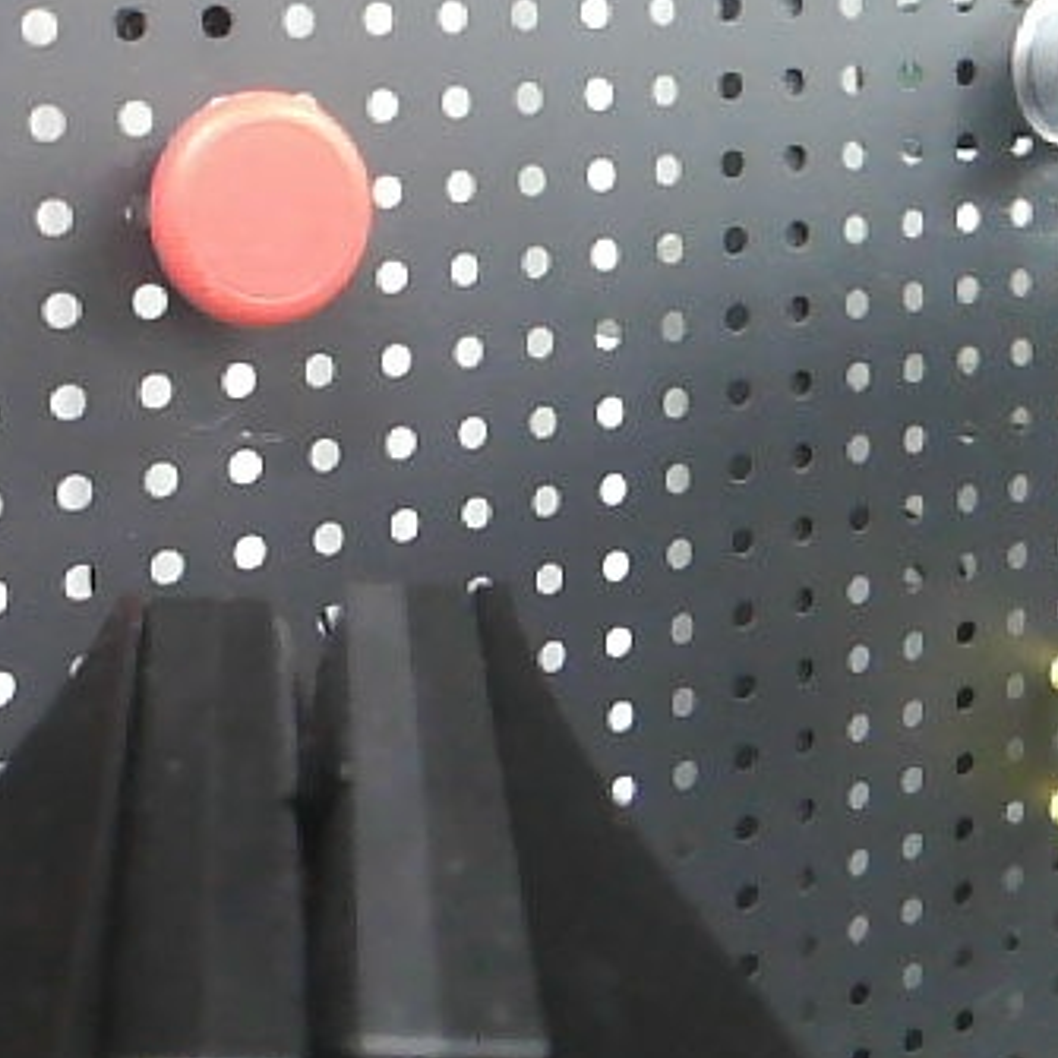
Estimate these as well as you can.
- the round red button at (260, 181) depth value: 25.5 centimeters.
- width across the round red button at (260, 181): 3.8 centimeters.
